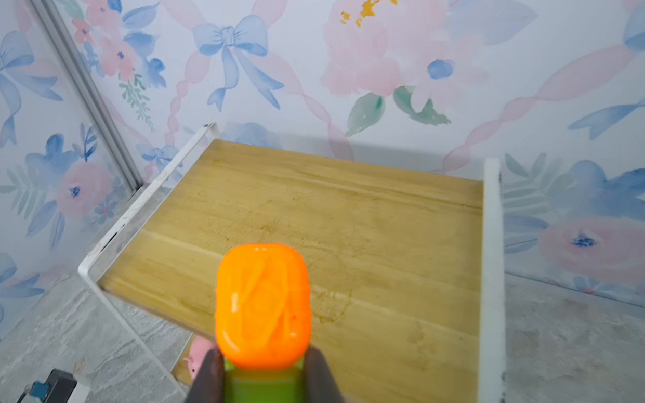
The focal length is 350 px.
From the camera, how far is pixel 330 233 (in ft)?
0.992

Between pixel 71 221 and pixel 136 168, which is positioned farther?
pixel 136 168

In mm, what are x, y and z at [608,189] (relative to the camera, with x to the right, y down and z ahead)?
(367, -19, 533)

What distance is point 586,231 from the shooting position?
58.8 centimetres

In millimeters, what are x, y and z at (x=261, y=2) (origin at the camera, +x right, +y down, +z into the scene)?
(-92, -277, 490)

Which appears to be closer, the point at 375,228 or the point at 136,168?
the point at 375,228

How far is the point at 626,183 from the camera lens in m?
0.520

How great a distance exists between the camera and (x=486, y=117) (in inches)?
20.21

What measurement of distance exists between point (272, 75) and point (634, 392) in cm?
63.7

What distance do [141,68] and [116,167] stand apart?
322 millimetres

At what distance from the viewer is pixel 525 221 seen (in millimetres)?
608

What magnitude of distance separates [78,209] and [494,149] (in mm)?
862

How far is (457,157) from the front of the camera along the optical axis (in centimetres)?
56.7

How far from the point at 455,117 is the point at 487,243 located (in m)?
0.310

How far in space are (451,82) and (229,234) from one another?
1.184 ft

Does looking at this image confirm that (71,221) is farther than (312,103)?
Yes

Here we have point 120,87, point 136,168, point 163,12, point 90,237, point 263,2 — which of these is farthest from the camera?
point 136,168

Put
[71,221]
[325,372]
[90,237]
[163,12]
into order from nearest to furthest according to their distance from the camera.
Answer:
[325,372] < [163,12] < [71,221] < [90,237]

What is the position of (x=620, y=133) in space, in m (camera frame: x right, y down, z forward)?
(0.348, -0.080, 0.480)

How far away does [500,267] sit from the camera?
247 millimetres

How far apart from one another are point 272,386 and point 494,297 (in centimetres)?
18.1

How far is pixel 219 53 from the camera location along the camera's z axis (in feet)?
1.862

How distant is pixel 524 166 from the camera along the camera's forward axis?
21.49 inches
